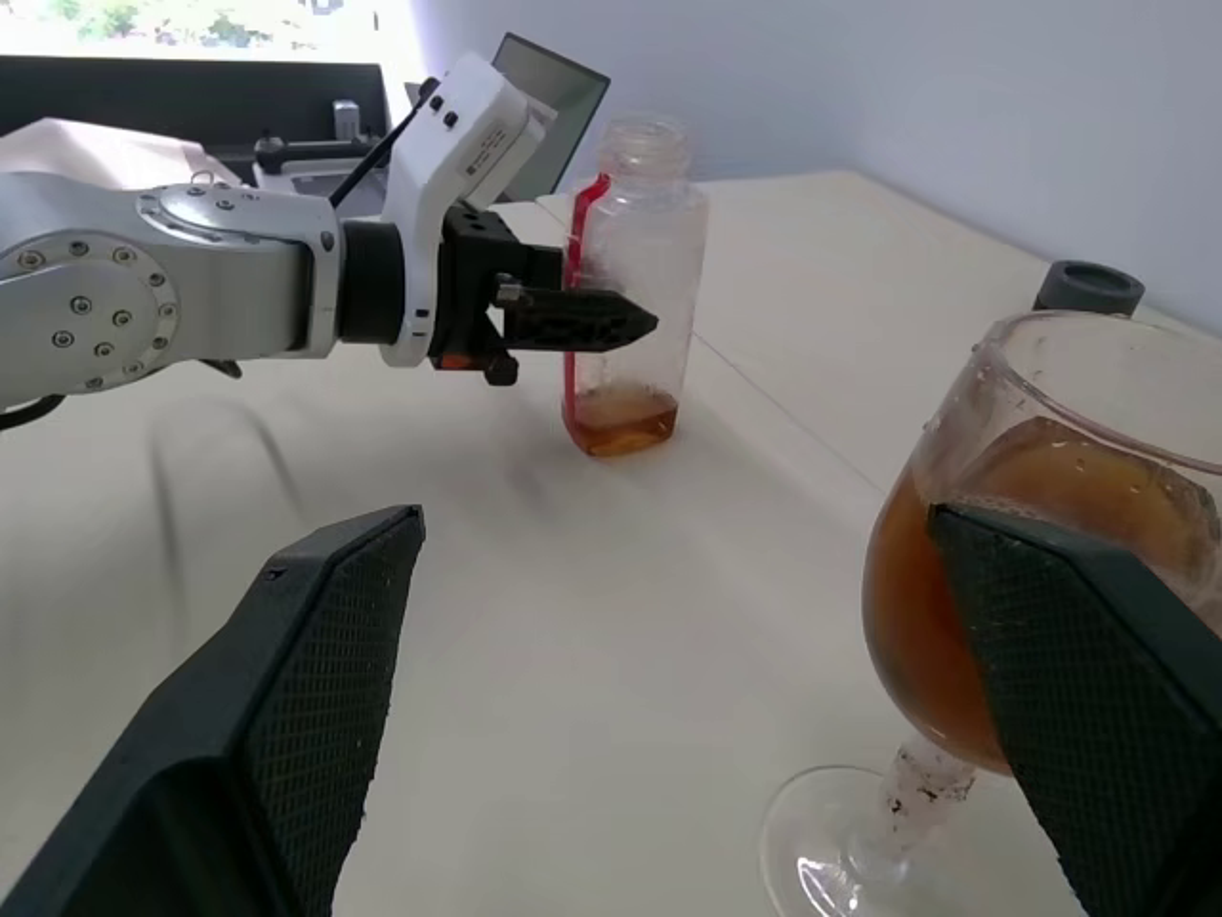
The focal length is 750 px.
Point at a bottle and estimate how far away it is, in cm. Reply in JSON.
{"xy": [642, 218], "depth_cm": 31.3}
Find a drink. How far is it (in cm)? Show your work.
Pixel: (617, 421)
Opposite edges: (568, 421), (674, 421)
Size in pixels = 674 − 568 = 106 px
Real size ≈ 5.7 cm
Distance = focal length × real size ÷ size in pixels = 750 × 5.7 ÷ 106 = 40.3 cm
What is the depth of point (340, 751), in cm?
7.4
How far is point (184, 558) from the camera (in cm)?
30.7
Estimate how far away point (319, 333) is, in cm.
29.2
